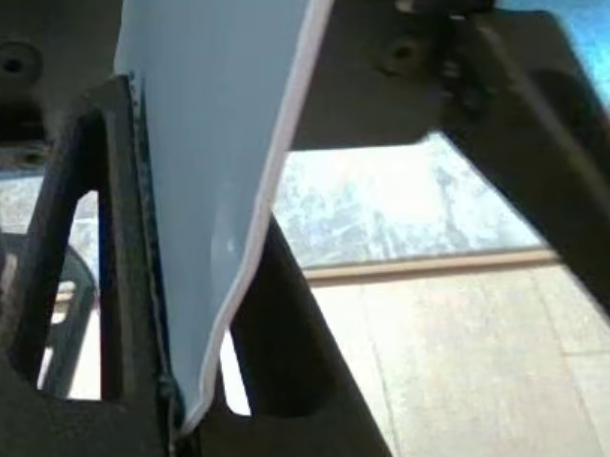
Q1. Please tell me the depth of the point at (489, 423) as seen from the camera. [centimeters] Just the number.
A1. 112.0

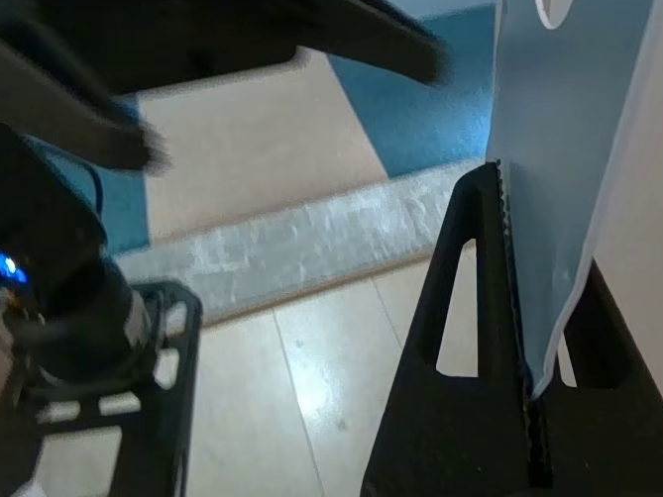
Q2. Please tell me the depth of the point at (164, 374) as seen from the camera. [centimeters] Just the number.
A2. 55.1

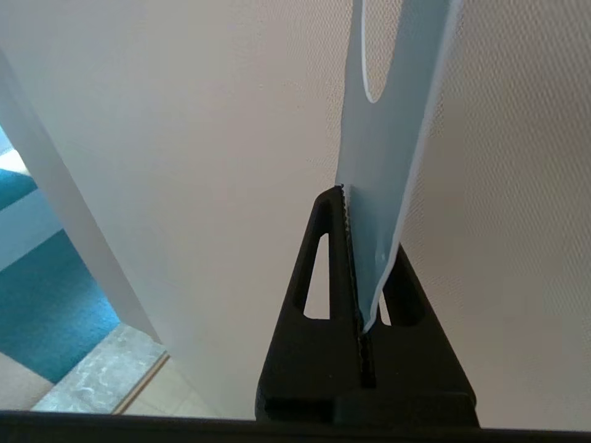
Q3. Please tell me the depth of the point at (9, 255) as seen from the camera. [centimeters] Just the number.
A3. 166.5

